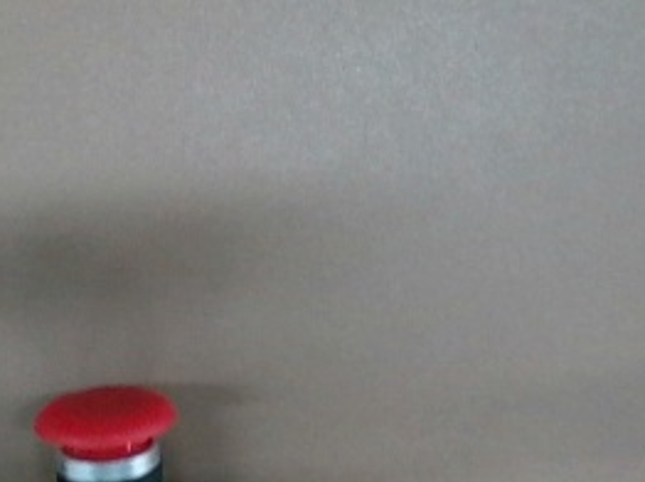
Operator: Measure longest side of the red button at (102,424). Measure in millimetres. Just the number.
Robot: 38
